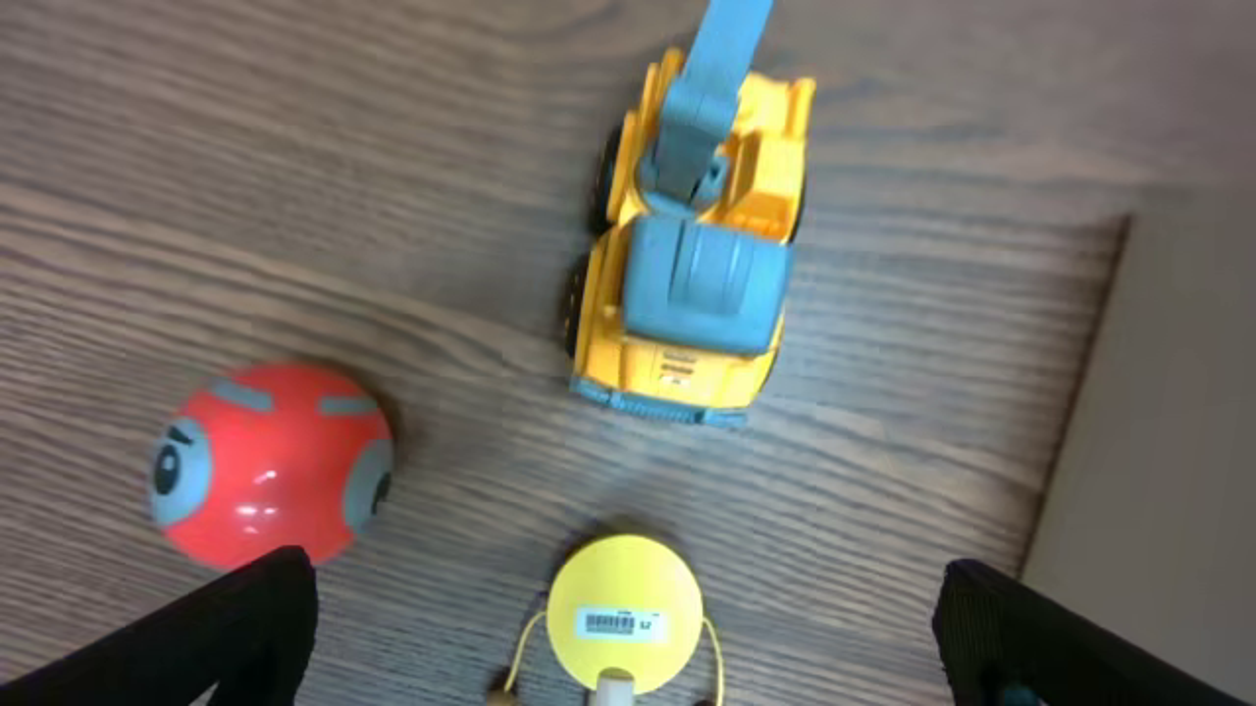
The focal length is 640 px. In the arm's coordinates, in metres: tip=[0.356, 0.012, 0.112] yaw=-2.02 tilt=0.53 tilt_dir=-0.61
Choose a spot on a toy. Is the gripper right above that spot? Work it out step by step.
Toy: pixel (271, 463)
Where the gripper would land: (595, 480)
Offset right in the image ≈ -0.080 m
Offset up in the image ≈ 0.011 m
Image right, in the arm's axes = (cos(yaw), sin(yaw)) = (cos(-2.02), sin(-2.02)) = (-0.434, -0.901)
Image up, in the arm's axes = (-sin(yaw), cos(yaw)) = (0.901, -0.434)
Move = offset right · image right + offset up · image up = -0.080 · (-0.434, -0.901) + 0.011 · (0.901, -0.434) = (0.045, 0.067) m
Target = tip + move = (0.356, 0.012) + (0.045, 0.067) = (0.401, 0.079) m
Length of the move = √(0.045² + 0.067²) = 0.081 m
Lined up (within 0.02 m)? 0.081 ≥ 0.02, so no
